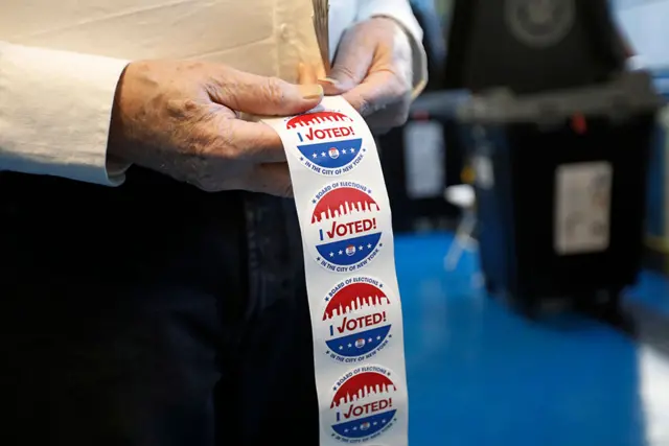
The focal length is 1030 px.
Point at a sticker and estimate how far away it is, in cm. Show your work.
Position in the image: (582, 207)
Edges: (578, 253), (586, 162)
Size in the image = sqrt((586 - 578)^2 + (253 - 162)^2) = 91 px
Real size: about 27.8 cm
Depth = focal length * real size / size in the image = 1030 * 27.8 / 91 = 314.7 cm
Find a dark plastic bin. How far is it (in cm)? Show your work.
Position in the image: (533, 185)
Edges: (529, 308), (583, 89)
Size in the image = sqrt((583 - 529)^2 + (308 - 89)^2) = 226 px
Real size: about 69.2 cm
Depth = focal length * real size / size in the image = 1030 * 69.2 / 226 = 315.4 cm
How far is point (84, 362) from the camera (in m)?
1.006
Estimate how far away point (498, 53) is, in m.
4.049
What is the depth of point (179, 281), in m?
1.037
